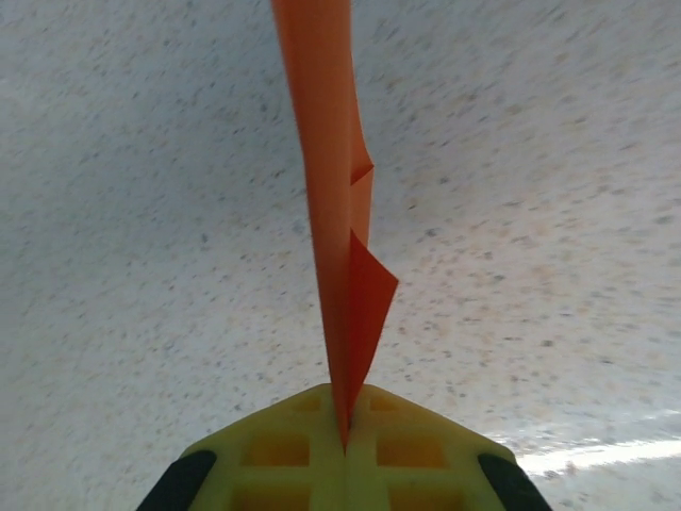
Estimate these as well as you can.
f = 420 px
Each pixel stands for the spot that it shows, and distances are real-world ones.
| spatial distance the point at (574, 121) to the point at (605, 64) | 1.0 inches. |
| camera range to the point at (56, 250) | 11.8 inches. |
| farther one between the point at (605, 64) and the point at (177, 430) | The point at (177, 430). |
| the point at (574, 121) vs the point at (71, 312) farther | The point at (71, 312). |
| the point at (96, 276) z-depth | 11.3 inches. |
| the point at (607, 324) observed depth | 7.2 inches. |
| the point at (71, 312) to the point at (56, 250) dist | 1.8 inches. |
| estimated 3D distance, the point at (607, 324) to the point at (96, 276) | 12.1 inches. |
